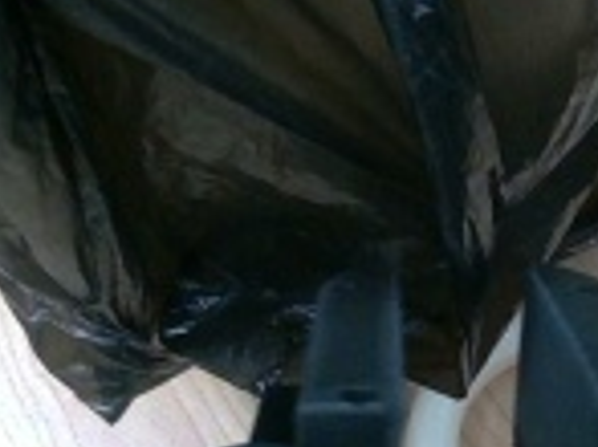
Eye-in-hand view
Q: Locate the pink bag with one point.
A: The camera can't see the pink bag from here.
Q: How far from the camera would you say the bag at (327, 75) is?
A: The depth is 0.088 metres.
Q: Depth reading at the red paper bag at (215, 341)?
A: No red paper bag in view, so I can't say.
